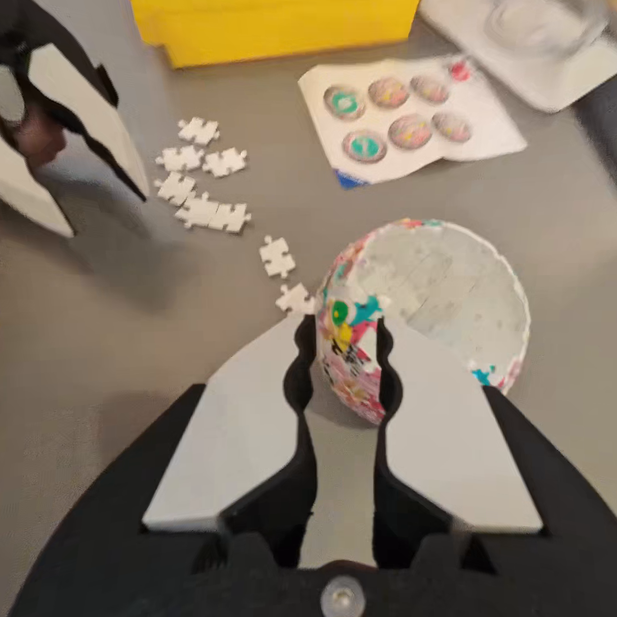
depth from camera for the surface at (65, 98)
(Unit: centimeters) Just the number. 25.1
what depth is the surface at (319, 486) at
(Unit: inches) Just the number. 9.7
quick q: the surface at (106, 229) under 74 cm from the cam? yes
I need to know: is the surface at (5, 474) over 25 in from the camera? no
